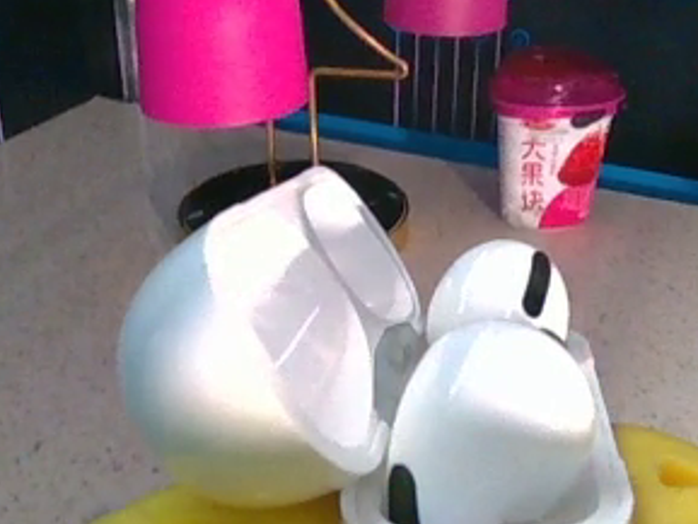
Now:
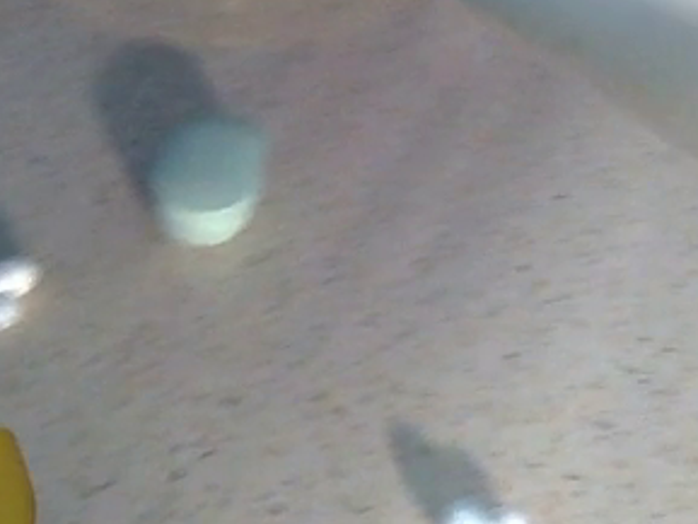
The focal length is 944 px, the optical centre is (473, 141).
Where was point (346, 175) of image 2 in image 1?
hidden
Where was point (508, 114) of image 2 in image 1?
hidden
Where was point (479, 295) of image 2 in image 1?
out of view
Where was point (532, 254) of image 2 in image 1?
hidden
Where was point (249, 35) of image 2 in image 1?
hidden
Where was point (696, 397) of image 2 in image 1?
out of view
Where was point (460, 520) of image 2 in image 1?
out of view
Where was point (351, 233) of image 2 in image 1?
hidden
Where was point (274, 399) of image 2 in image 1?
out of view
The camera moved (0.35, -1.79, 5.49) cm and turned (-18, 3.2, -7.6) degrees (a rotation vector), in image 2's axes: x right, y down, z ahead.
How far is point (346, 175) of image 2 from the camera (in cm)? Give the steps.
Match in image 1: hidden, so can't triangulate
Depth by eye ≈ 41.8 cm
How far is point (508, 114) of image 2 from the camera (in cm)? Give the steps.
Match in image 1: hidden, so can't triangulate
Depth by eye ≈ 47.3 cm
